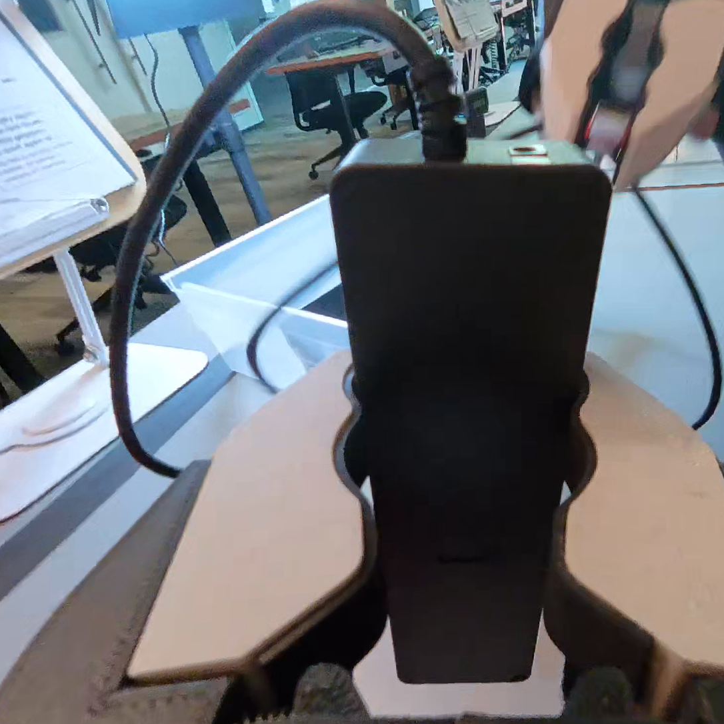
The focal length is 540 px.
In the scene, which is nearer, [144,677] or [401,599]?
[144,677]

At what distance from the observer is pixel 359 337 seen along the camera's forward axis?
105 millimetres

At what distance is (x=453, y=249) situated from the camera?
92mm

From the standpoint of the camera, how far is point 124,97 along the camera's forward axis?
17.512 ft

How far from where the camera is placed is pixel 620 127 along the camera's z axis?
0.219 meters

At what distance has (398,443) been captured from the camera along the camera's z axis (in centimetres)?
11.6

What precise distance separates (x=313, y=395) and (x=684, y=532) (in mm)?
72

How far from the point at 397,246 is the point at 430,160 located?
0.015 m

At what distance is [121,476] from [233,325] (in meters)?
0.144

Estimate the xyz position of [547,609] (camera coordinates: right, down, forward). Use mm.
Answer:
(27, 36, 73)

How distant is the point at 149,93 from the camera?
5476 millimetres

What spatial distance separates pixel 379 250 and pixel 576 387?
0.047 m

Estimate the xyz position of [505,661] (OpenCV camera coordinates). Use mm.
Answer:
(43, 89, 150)

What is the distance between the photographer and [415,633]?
0.485 ft

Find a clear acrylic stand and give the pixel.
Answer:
[245,305]

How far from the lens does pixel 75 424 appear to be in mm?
532
